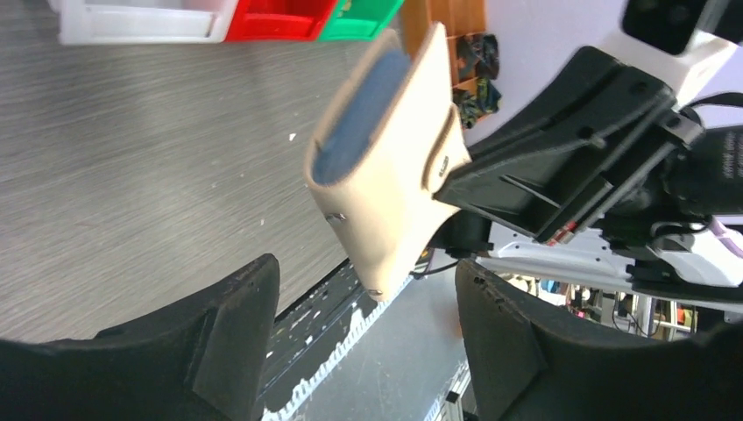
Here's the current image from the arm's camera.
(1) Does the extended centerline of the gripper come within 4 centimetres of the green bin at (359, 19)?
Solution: no
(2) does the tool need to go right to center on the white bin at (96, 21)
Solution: no
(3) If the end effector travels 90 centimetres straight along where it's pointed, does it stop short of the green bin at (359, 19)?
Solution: no
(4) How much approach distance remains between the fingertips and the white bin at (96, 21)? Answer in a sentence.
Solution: For the fingertips to be even with the white bin at (96, 21), the arm must advance 17.1 centimetres.
